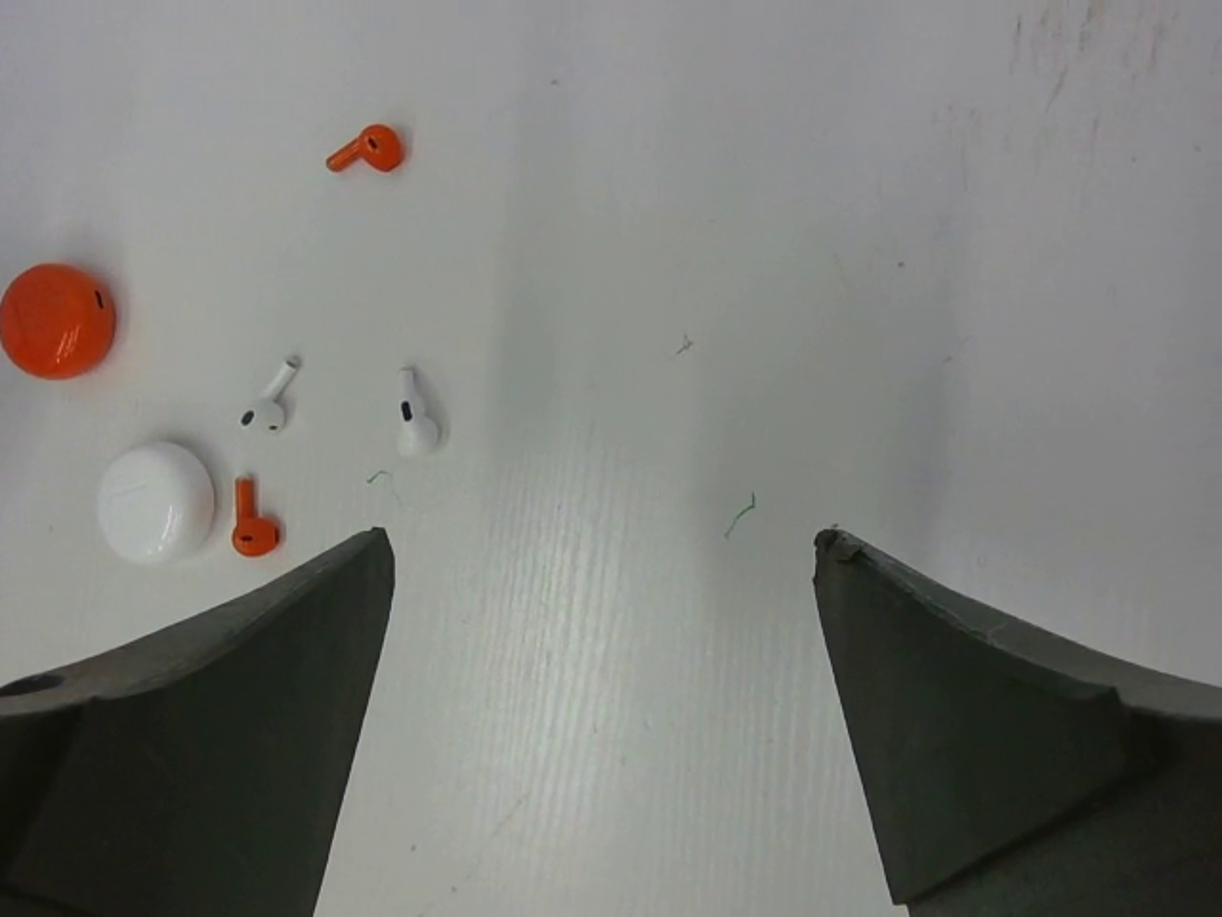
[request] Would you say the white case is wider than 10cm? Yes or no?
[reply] no
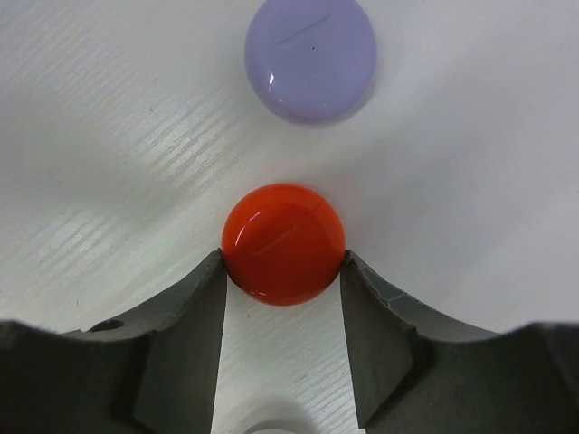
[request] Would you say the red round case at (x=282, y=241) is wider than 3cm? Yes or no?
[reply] yes
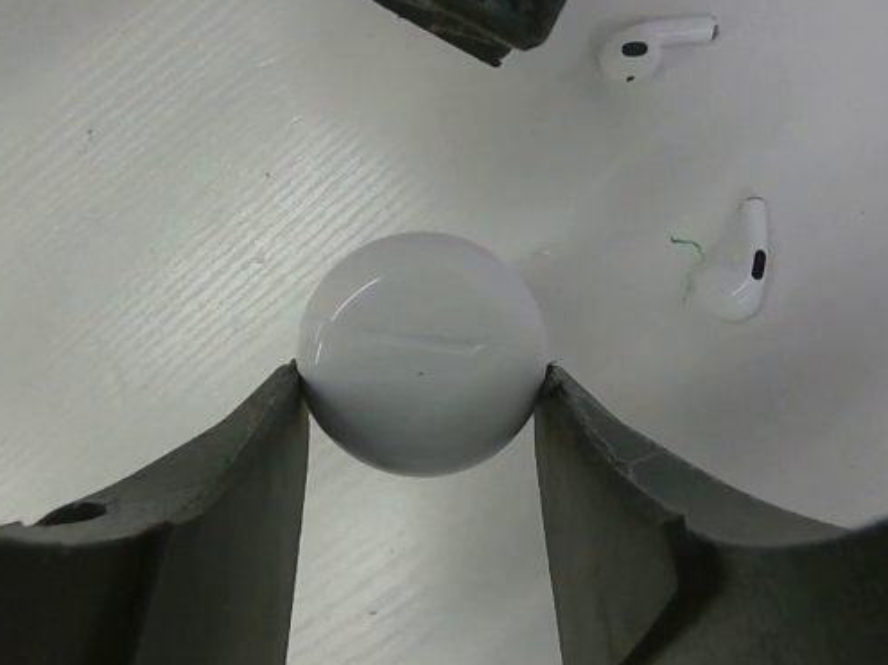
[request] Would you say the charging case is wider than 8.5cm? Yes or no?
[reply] no
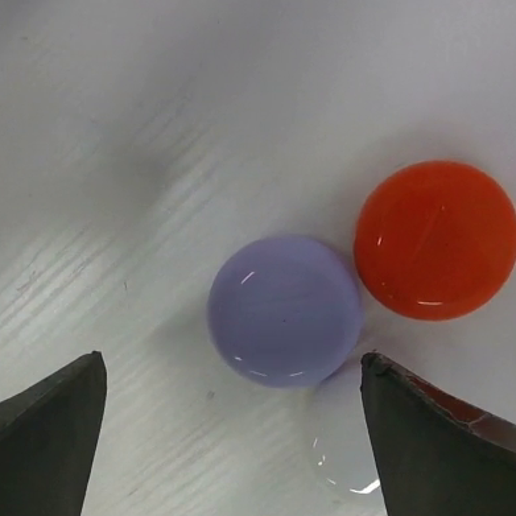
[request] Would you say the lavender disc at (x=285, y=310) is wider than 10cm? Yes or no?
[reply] no
